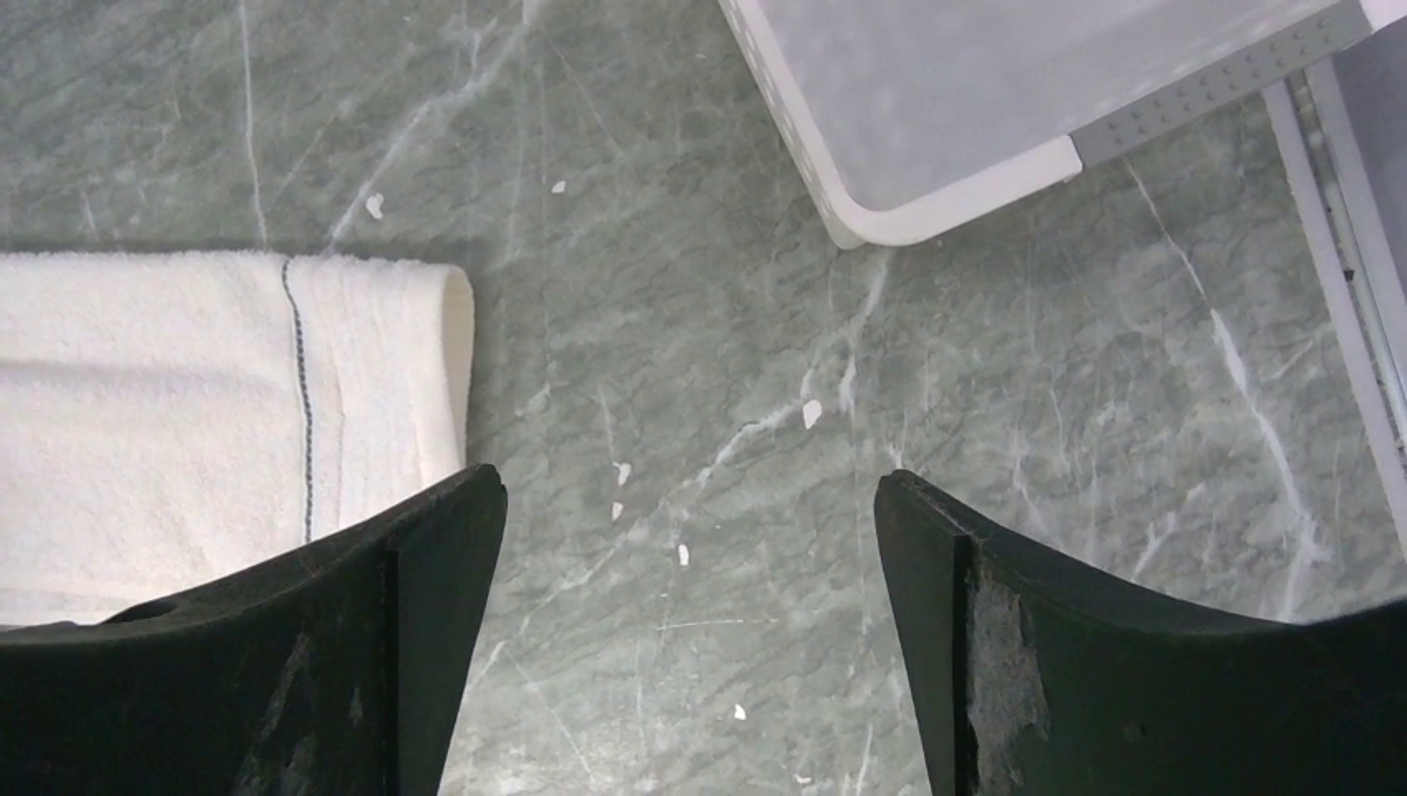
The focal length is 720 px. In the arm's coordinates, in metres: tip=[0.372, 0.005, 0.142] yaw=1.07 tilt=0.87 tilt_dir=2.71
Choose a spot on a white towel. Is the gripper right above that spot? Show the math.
White towel: pixel (236, 385)
Where the gripper would land: (731, 442)
Gap right in the image ~ -0.205 m
Gap up in the image ~ 0.022 m
Image right, in the arm's axes = (cos(yaw), sin(yaw)) = (cos(1.07), sin(1.07)) = (0.480, 0.877)
Image up, in the arm's axes = (-sin(yaw), cos(yaw)) = (-0.877, 0.480)
Move = gap right * image right + gap up * image up = -0.205 * (0.480, 0.877) + 0.022 * (-0.877, 0.480) = (-0.118, -0.169) m
New position = tip + move = (0.372, 0.005) + (-0.118, -0.169) = (0.254, -0.164) m
Length of the move = sqrt((-0.118)**2 + (-0.169)**2) = 0.206 m
Lined up (within 0.02 m)? 0.206 >= 0.02, so no
